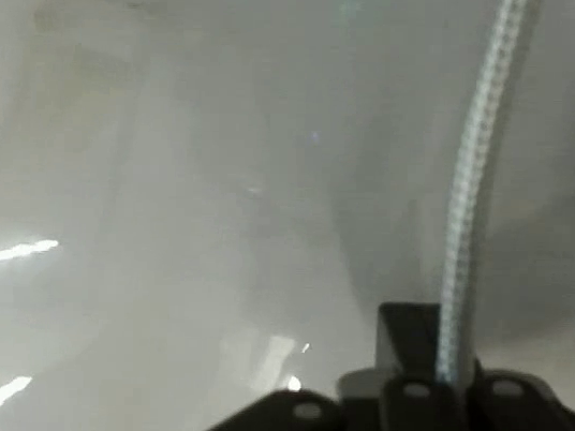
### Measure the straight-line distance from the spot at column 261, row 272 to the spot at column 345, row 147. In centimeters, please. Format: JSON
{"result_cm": 3.6}

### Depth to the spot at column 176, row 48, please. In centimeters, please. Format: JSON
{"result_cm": 18.8}

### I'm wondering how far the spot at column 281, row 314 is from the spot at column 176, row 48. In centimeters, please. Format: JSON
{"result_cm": 6.9}

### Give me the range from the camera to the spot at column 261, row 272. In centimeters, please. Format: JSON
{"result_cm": 19.1}

